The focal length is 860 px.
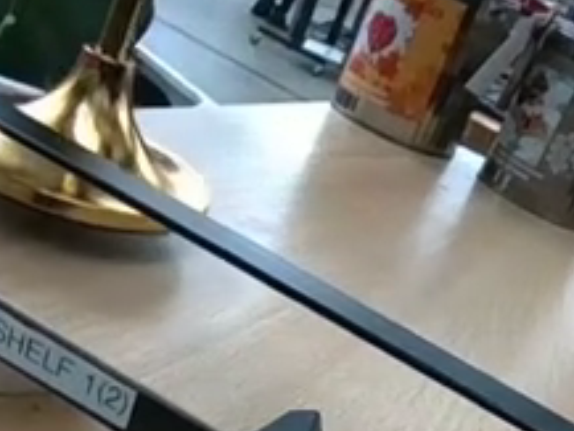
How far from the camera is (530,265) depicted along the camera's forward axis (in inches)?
13.76

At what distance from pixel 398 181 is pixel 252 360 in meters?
0.215

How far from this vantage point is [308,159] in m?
0.368

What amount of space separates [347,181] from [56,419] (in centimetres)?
16.7

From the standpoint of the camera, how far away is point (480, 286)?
0.977 feet

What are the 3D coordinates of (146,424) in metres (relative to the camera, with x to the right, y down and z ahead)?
(-0.026, 0.040, 0.168)

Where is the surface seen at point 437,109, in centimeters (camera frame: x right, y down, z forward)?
(8.2, -5.7, 46.2)

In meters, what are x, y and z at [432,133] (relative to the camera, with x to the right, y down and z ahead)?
(0.080, -0.044, 0.466)

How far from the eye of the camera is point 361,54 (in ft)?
1.554

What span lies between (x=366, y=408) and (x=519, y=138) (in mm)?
291

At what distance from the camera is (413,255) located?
303 mm

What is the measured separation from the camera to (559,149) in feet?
1.424

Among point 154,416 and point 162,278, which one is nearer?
point 154,416

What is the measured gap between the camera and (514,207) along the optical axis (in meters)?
0.443

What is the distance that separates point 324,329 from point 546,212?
26.0 centimetres

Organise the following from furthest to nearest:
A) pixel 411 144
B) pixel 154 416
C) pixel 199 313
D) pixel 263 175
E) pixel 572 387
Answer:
pixel 411 144, pixel 263 175, pixel 572 387, pixel 199 313, pixel 154 416

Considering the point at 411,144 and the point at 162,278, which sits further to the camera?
the point at 411,144

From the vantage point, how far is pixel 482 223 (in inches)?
14.98

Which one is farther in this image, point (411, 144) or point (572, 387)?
point (411, 144)

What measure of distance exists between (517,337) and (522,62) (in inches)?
8.54

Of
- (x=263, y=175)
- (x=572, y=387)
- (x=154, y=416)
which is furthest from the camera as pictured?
(x=263, y=175)

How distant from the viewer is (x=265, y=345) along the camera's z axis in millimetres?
202

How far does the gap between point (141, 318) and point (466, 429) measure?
0.078m
